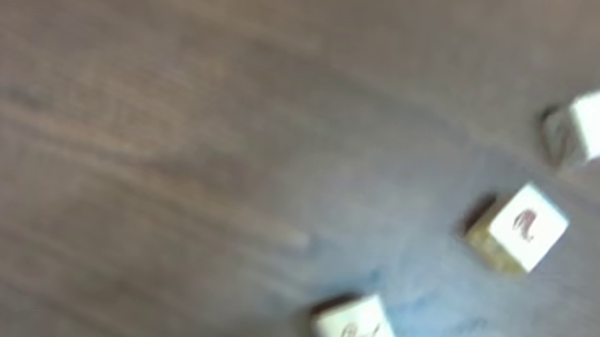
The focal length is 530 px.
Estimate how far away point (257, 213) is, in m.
0.265
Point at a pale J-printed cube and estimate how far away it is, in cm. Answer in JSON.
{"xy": [591, 128], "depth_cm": 26.7}
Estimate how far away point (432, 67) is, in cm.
29.1
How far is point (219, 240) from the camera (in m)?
0.260
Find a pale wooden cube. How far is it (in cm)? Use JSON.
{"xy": [352, 326], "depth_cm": 23.5}
